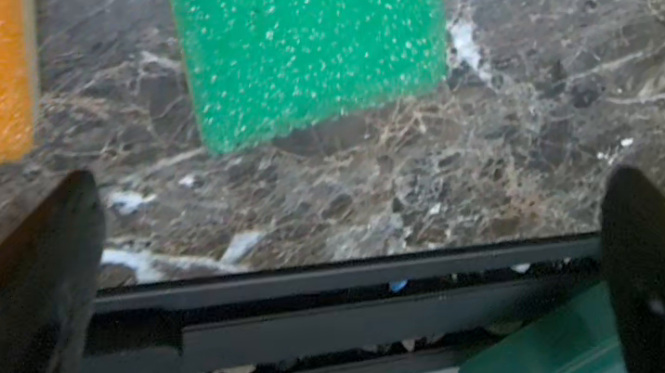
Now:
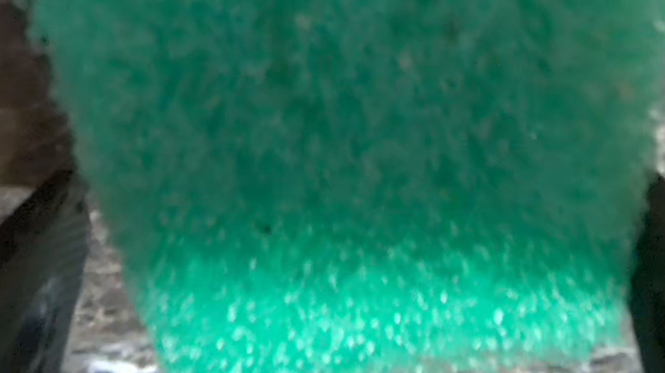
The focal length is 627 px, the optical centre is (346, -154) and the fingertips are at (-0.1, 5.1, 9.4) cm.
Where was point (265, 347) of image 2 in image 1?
[256, 98]
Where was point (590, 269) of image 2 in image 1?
[424, 37]
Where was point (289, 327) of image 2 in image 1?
[269, 83]
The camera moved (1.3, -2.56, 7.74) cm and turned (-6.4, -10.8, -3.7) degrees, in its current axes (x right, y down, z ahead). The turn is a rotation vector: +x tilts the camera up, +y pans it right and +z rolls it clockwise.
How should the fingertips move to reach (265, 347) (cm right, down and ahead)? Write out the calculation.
Match in image 1: (256, 98)
Lens distortion: small
Corrected for the turn = (256, 98) rotated by (6.4, 10.8, 3.7) degrees = (363, 15)
Disparity in y = 15 − 347 = -332 px
Pixels from centre = 15 − (-154) = 169 px
Depth = (focal length × move down − pixels from centre × move ahead) ÷ disparity = (627 × (-2.56) − 169 × 7.74) ÷ (-332) = (-1605.12 − 1308.06) ÷ (-332) = -2913.18 ÷ (-332) = 8.8 cm
Right of the camera ≈ -1.1 cm
Down from the camera ≈ 6.6 cm
From the fingertips = (right, down, depth) − fingertips = (-1.1, 6.6, 8.8) − (-0.1, 5.1, 9.4) = (-1.0, 1.5, -0.6) cm
Between the fingers? maybe
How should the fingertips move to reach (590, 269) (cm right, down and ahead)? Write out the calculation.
Match in image 1: (424, 37)
Lens distortion: small
Corrected for the turn = (424, 37) rotated by (6.4, 10.8, 3.7) degrees = (534, -23)
Disparity in y = -23 − 269 = -292 px
Pixels from centre = -23 − (-154) = 131 px
Depth = (focal length × move down − pixels from centre × move ahead) ÷ disparity = (627 × (-2.56) − 131 × 7.74) ÷ (-292) = (-1605.12 − 1013.94) ÷ (-292) = -2619.06 ÷ (-292) = 9.0 cm
Right of the camera ≈ 3.5 cm
Down from the camera ≈ 5.7 cm
From the fingertips = (right, down, depth) − fingertips = (3.5, 5.7, 9.0) − (-0.1, 5.1, 9.4) = (3.6, 0.6, -0.4) cm
Between the fingers? maybe
